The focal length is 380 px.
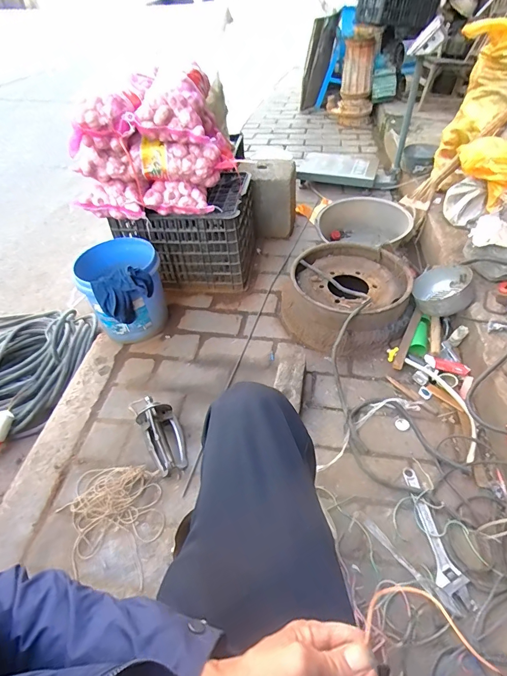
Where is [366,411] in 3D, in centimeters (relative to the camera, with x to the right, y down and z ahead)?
(32.0, 20.6, 108.2)

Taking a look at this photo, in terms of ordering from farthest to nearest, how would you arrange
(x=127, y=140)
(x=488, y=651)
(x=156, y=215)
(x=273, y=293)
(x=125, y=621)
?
(x=273, y=293)
(x=156, y=215)
(x=127, y=140)
(x=488, y=651)
(x=125, y=621)

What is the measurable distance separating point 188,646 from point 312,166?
2236mm

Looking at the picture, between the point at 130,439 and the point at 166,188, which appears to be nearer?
the point at 130,439

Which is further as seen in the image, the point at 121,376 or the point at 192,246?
the point at 192,246

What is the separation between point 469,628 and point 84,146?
156.0 centimetres

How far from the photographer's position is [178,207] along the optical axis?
1295mm

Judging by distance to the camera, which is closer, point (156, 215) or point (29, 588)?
point (29, 588)

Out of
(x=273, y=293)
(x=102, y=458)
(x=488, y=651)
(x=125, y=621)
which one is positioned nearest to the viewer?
(x=125, y=621)

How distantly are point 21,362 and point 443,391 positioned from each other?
59.51 inches

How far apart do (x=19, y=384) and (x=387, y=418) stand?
4.226 ft

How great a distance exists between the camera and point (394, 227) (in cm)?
187.9

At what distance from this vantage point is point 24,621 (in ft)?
1.052

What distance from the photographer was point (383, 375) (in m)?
1.181

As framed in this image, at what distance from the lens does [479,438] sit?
98.6 centimetres

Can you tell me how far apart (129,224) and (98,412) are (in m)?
0.695

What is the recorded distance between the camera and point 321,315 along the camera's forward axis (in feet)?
3.997

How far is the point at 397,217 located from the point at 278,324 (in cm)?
96.3

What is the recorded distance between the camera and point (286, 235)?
1.793 m

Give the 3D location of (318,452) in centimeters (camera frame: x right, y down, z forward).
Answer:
(17.0, 30.2, 100.6)

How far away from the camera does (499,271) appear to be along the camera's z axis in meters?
1.166

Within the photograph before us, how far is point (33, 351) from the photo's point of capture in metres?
1.535

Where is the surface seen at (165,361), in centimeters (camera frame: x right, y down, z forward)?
(-29.7, 8.0, 128.9)
